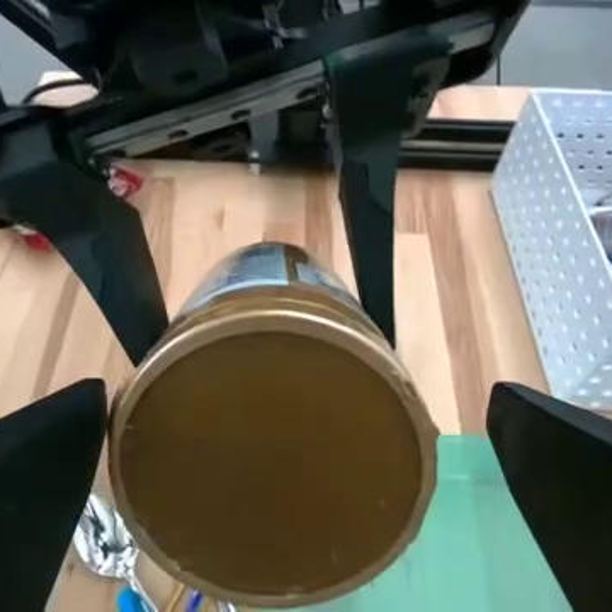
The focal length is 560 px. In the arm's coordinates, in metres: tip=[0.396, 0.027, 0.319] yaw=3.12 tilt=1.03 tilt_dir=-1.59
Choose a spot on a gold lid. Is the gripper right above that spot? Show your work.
Gold lid: pixel (274, 451)
Going straight down, the gripper lands at: (303, 403)
Offset right in the image ≈ -0.006 m
Offset up in the image ≈ -0.011 m
Image right, in the arm's axes = (cos(yaw), sin(yaw)) = (cos(3.12), sin(3.12)) = (-1.000, 0.022)
Image up, in the arm's axes = (-sin(yaw), cos(yaw)) = (-0.022, -1.000)
Move = offset right × image right + offset up × image up = -0.006 × (-1.000, 0.022) + (-0.011) × (-0.022, -1.000) = (0.006, 0.011) m
Goal = tip + move = (0.396, 0.027) + (0.006, 0.011) = (0.402, 0.038) m
Length of the move = √(0.006² + 0.011²) = 0.013 m
Lined up (within 0.02 m)? 0.013 < 0.02, so yes
